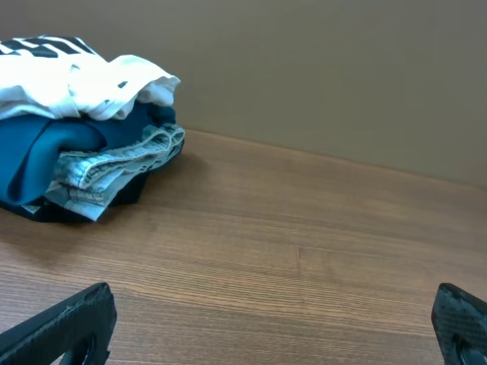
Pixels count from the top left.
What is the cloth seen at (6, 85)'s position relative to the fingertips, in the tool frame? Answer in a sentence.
Getting the fingertips onto the cloth seen at (6, 85) requires moving 230 millimeters to the left, 25 millimeters up and 215 millimeters forward.
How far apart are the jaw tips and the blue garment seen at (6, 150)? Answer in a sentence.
From the fingertips, the distance to the blue garment comes to 278 millimeters.
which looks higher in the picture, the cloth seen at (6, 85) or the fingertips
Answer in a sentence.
The cloth seen at (6, 85) is higher in the picture.
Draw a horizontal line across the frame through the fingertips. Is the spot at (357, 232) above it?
Yes.
